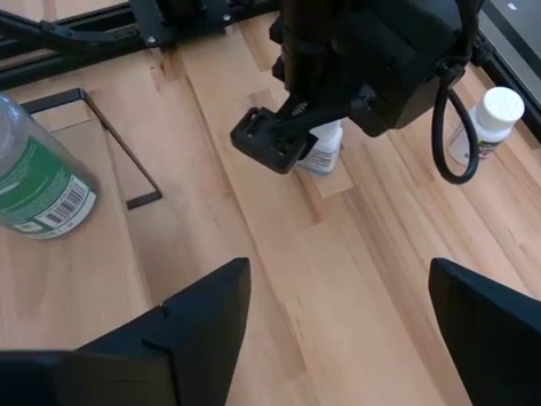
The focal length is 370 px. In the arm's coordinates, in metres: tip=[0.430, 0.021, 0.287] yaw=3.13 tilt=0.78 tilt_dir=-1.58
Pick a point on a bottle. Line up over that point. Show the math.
Bottle: at (18, 182)
Spot straight below the gripper: (320, 344)
Gap right in the picture ≈ -0.169 m
Gap up in the picture ≈ 0.066 m
Picture right, in the arm's axes = (cos(yaw), sin(yaw)) = (cos(3.13), sin(3.13)) = (-1.000, 0.012)
Picture up, in the arm's axes = (-sin(yaw), cos(yaw)) = (-0.012, -1.000)
Move = gap right · picture right + gap up · picture up = -0.169 · (-1.000, 0.012) + 0.066 · (-0.012, -1.000) = (0.168, -0.068) m
New position = tip + move = (0.430, 0.021) + (0.168, -0.068) = (0.598, -0.047) m
Length of the move = √(0.168² + (-0.068)²) = 0.181 m
Lined up before moving (within 0.02 m)? 0.181 ≥ 0.02, so no
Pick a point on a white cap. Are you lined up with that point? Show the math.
White cap: at (501, 108)
Spot straight below the gripper: (320, 344)
Gap right in the picture ≈ 0.189 m
Gap up in the picture ≈ 0.227 m
Picture right, in the arm's axes = (cos(yaw), sin(yaw)) = (cos(3.13), sin(3.13)) = (-1.000, 0.012)
Picture up, in the arm's axes = (-sin(yaw), cos(yaw)) = (-0.012, -1.000)
Move = gap right · picture right + gap up · picture up = 0.189 · (-1.000, 0.012) + 0.227 · (-0.012, -1.000) = (-0.192, -0.225) m
New position = tip + move = (0.430, 0.021) + (-0.192, -0.225) = (0.238, -0.204) m
Length of the move = √((-0.192)² + (-0.225)²) = 0.296 m
Lined up (within 0.02 m)? 0.296 ≥ 0.02, so no
